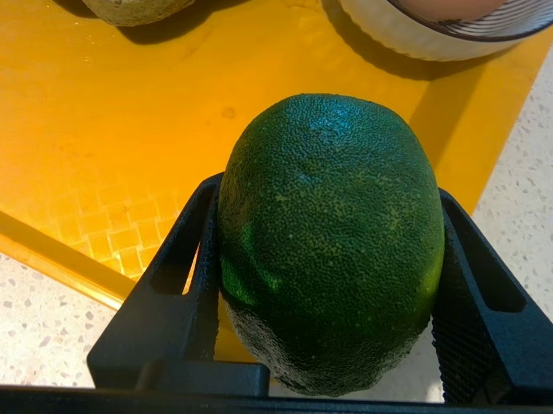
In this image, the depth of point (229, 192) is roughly 9.5 cm.
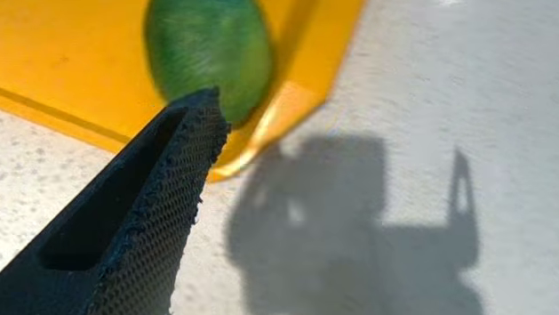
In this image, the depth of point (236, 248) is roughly 32.6 cm.
